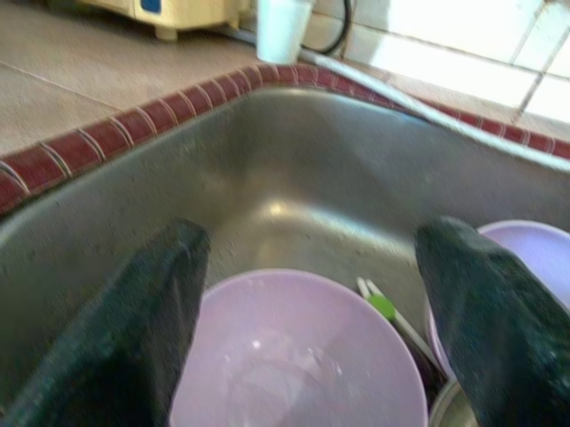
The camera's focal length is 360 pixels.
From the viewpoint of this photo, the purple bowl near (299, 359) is 9.0 in away.
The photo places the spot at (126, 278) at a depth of 2.7 in.
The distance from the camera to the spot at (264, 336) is 9.1 in.
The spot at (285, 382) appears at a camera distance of 8.9 in.
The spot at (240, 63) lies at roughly 12.2 in from the camera.
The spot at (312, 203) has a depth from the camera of 15.4 in.
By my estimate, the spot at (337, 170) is 14.4 in from the camera.
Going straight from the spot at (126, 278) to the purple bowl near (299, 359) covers 7.4 in.
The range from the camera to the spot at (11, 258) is 5.4 in.
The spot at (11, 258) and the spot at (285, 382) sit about 6.5 in from each other.
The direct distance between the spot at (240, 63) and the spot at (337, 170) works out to 5.4 in.
